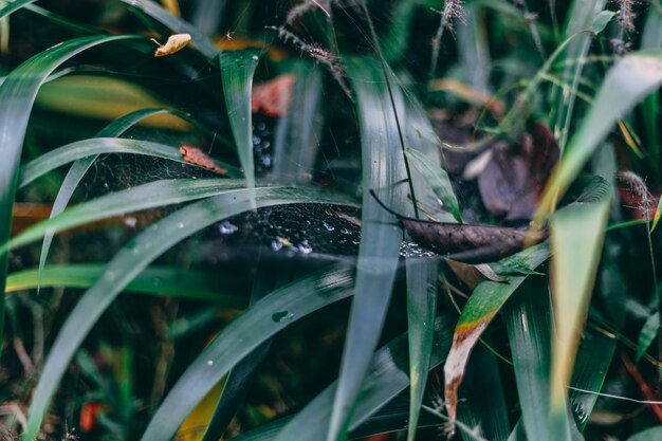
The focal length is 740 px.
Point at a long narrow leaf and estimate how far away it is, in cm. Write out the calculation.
Pixel: (571, 291)
Opposite edges: (554, 439), (584, 204)
Span in pixels = sqrt((584 - 554)**2 + (439 - 204)**2) = 237 px
Actual span ~ 9.5 cm
Depth = focal length * actual span / span in pixels = 740 * 9.5 / 237 = 29.7 cm
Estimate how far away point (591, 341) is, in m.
0.425
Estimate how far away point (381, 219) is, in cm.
36.8
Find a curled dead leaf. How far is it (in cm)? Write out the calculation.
Pixel: (467, 239)
Opposite edges: (379, 203), (544, 239)
Span in pixels = sqrt((544 - 379)**2 + (239 - 203)**2) = 169 px
Actual span ~ 8.9 cm
Depth = focal length * actual span / span in pixels = 740 * 8.9 / 169 = 39.0 cm
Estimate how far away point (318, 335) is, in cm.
51.7
